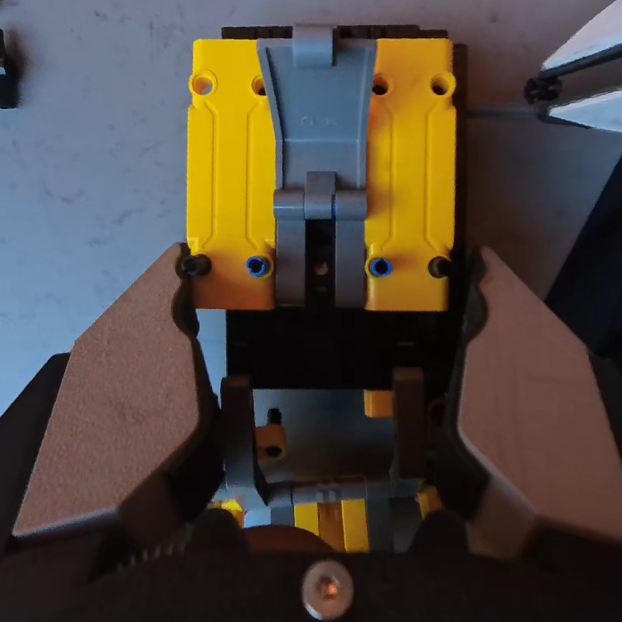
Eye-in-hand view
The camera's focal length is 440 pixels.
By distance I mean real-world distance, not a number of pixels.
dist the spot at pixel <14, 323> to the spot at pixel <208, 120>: 0.10 metres
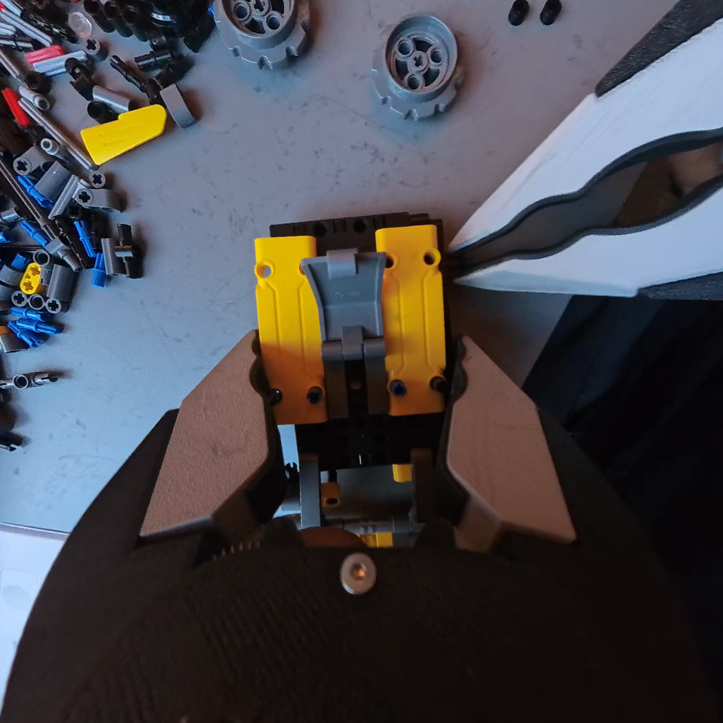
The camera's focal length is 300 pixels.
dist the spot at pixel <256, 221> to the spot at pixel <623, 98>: 0.14 metres
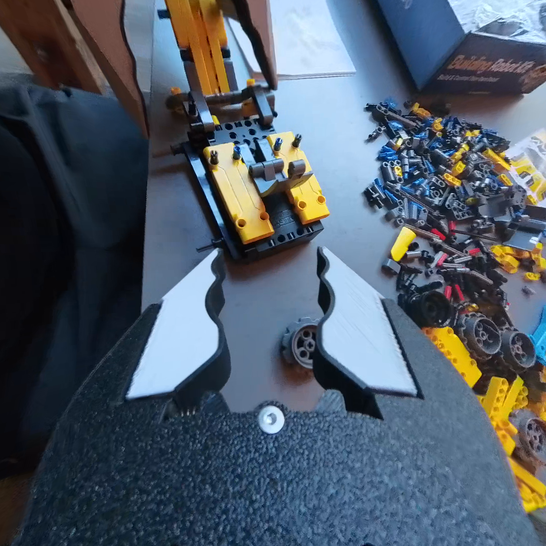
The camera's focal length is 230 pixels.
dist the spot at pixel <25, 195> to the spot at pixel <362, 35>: 0.40 metres
